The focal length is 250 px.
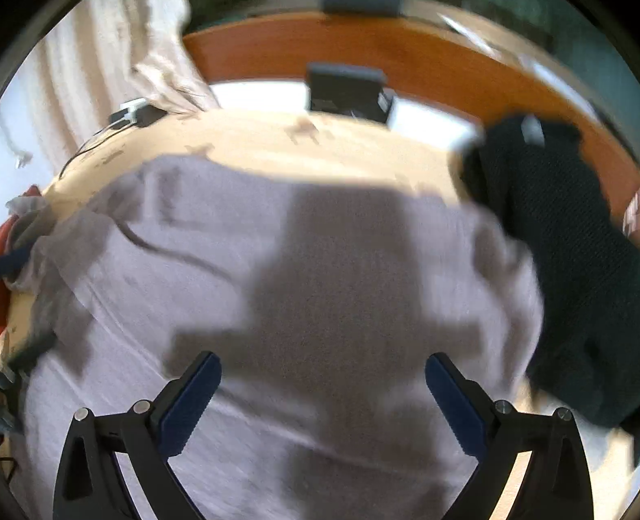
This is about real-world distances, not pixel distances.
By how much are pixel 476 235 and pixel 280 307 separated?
179 mm

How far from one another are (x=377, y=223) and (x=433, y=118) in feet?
0.650

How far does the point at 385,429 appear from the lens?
0.345 feet

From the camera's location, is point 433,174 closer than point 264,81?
Yes

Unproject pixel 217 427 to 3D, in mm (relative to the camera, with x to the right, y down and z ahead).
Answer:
(-56, 89, 104)

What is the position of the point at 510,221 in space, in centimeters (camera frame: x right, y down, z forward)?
(17.6, -4.0, 18.2)

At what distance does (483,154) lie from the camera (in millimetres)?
207

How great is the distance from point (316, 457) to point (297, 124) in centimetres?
36.7

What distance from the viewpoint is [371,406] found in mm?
112

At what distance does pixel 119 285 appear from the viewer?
0.456 ft

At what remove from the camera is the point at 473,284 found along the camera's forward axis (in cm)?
16.0

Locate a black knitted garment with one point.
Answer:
[563, 260]

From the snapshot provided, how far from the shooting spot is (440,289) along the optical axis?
0.157 m

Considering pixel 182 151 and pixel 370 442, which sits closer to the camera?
pixel 370 442

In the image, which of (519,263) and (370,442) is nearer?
(370,442)

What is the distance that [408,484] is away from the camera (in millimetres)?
86

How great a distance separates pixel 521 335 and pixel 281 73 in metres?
0.418

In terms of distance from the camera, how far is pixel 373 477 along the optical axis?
0.297 ft
